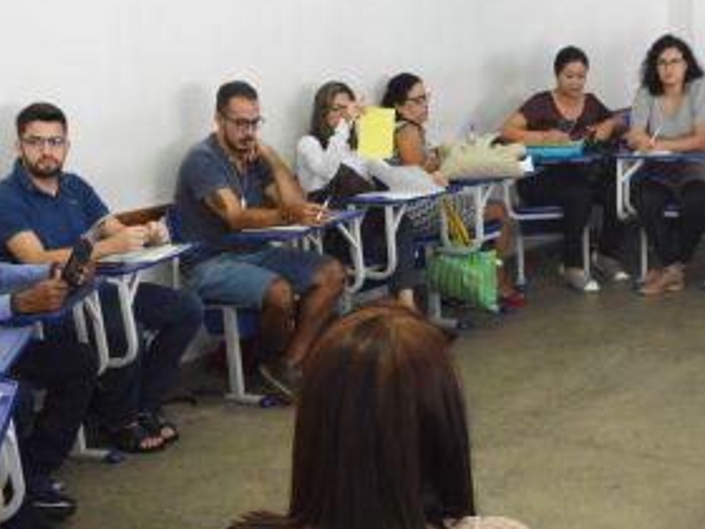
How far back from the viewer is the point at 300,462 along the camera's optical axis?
1336 millimetres

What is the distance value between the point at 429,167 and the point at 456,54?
3.36 ft

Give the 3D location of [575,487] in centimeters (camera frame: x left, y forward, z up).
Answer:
(-71, 405, -71)

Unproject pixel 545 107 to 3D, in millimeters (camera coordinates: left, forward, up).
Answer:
(-1053, 7095, 853)

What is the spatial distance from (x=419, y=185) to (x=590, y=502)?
7.56ft

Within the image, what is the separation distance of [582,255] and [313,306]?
6.58ft

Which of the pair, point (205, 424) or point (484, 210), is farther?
point (484, 210)

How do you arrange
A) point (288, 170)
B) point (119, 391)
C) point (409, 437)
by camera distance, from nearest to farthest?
point (409, 437)
point (119, 391)
point (288, 170)

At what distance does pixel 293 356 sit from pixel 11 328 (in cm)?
162

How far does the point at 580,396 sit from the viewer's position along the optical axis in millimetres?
5002

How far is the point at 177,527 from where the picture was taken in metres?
3.97

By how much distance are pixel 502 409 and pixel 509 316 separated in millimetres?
1520

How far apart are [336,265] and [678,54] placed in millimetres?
2573

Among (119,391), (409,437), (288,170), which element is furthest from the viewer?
(288,170)

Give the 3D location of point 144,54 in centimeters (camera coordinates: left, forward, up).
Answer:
(86, 556, 87)

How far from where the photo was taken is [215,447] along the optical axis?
15.5 feet

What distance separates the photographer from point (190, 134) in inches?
227

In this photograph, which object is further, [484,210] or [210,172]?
[484,210]

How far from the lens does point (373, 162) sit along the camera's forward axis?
5954 mm

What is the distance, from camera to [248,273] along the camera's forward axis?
204 inches

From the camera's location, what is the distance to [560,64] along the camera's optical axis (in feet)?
23.2

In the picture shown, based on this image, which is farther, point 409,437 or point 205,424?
point 205,424

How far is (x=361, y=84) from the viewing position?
258 inches
